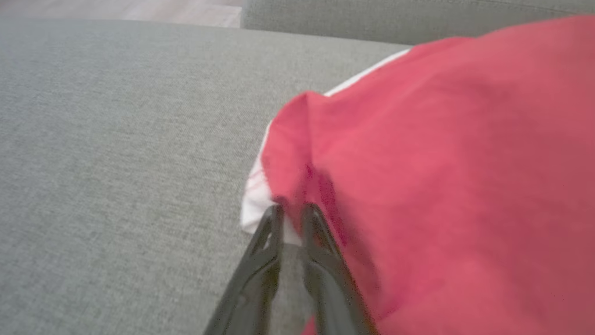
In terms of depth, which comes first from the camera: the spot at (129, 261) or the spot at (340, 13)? The spot at (129, 261)
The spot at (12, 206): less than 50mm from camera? No
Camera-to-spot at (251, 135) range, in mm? Approximately 145mm
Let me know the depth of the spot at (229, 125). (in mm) Approximately 151mm
